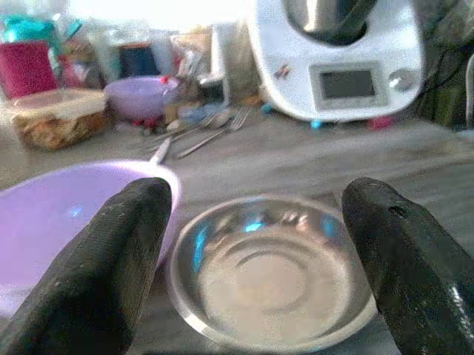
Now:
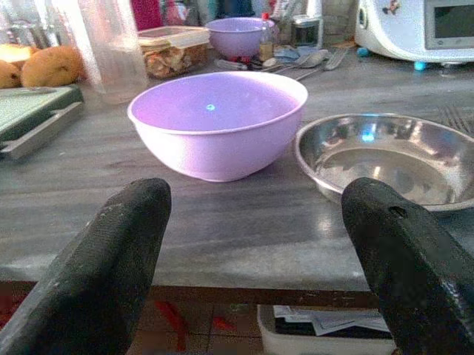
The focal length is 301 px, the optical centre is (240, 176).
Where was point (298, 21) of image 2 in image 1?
[201, 82]
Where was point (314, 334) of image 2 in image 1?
out of view
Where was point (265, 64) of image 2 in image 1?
[169, 127]
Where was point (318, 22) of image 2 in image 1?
[221, 82]
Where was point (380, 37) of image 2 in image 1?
[276, 98]
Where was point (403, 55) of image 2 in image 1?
[299, 116]
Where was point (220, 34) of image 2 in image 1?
[119, 98]
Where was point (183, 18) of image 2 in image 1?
[81, 80]
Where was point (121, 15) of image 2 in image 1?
out of view
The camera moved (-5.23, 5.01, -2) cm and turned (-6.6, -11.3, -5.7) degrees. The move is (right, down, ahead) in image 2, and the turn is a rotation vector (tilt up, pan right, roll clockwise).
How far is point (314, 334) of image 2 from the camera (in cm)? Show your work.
Match in image 1: out of view, so can't triangulate
Estimated depth ≈ 62.3 cm
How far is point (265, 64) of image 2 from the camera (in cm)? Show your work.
Match in image 1: (169, 127)
Lens distortion: small
Corrected for the turn = (169, 127) rotated by (6.6, 11.3, 5.7) degrees = (235, 88)
Disparity in x = 235 - 265 = -30 px
Pixels from centre = 235 - 240 = -5 px
Depth = (focal length · move right - pixels from centre · move ahead) / disparity = (301 · (-5.23) - (-5) · (-2)) / (-30) = (-1574.23 - 10) / (-30) = -1584.23 / (-30) = 52.8 cm
